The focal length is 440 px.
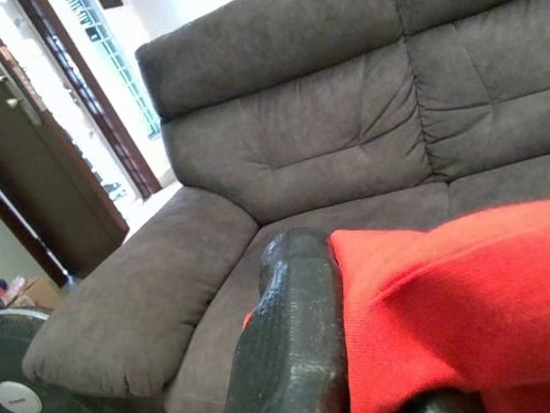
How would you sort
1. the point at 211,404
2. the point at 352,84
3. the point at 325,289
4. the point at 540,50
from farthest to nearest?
1. the point at 352,84
2. the point at 540,50
3. the point at 211,404
4. the point at 325,289

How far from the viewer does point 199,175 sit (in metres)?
1.11

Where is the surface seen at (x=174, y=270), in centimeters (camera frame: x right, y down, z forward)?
(-19.7, 12.6, 86.0)

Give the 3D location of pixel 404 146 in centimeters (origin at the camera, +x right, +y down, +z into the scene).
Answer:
(28.8, -13.3, 93.9)

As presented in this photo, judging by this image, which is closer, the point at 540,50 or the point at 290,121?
the point at 540,50

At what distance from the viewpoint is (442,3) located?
0.85m

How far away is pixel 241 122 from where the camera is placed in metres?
1.05

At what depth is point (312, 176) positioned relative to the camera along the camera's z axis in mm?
1002

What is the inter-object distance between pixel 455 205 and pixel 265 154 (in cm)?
45.1

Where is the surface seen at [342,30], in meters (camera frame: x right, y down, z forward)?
(0.145, -0.376, 0.914)

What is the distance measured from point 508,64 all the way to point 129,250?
2.839 feet

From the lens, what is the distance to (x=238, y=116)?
1052 millimetres

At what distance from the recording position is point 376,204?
36.05 inches

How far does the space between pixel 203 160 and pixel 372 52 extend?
47.9 centimetres

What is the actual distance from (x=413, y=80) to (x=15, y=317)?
98.8 centimetres

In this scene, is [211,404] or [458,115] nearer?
[211,404]

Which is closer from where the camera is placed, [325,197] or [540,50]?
[540,50]

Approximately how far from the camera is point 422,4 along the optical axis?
86.1cm

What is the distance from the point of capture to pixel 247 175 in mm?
1059

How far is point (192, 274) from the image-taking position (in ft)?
2.86

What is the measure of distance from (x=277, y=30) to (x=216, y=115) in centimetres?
25.6

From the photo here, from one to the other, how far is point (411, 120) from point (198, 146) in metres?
0.52

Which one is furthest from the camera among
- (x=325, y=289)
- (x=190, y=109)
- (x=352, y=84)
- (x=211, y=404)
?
(x=190, y=109)
